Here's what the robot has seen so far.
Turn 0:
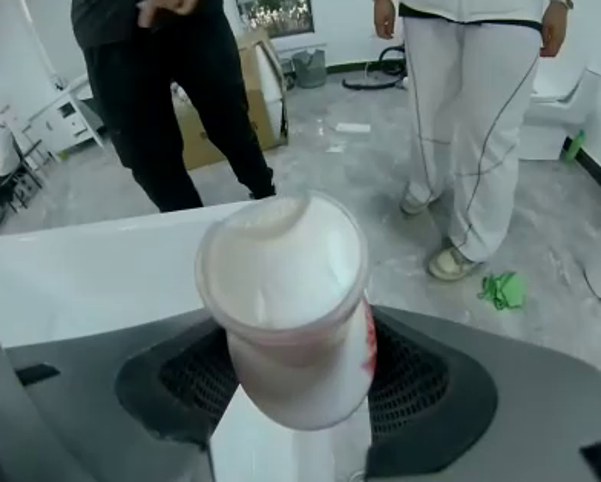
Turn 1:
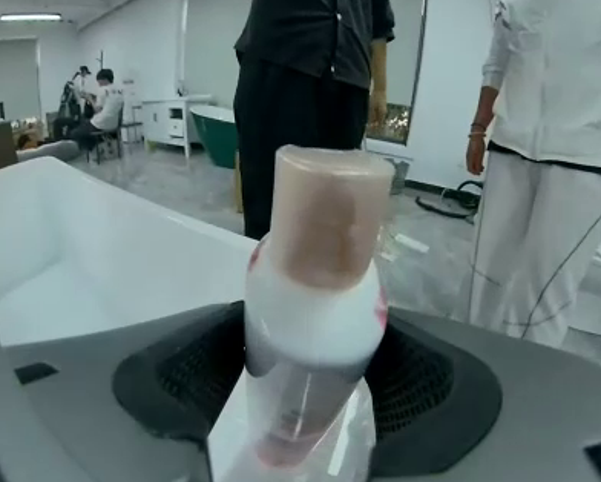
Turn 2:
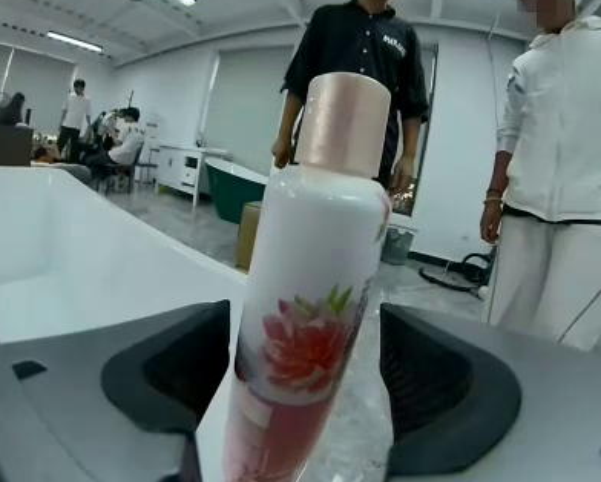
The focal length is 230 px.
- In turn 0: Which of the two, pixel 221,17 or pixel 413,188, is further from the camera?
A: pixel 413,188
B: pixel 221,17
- A
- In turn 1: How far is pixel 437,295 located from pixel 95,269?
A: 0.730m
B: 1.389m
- B
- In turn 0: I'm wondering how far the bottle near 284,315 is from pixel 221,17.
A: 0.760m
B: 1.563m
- A
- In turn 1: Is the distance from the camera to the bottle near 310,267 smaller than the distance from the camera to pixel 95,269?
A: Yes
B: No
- A
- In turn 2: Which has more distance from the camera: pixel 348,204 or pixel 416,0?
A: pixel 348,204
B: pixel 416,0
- B
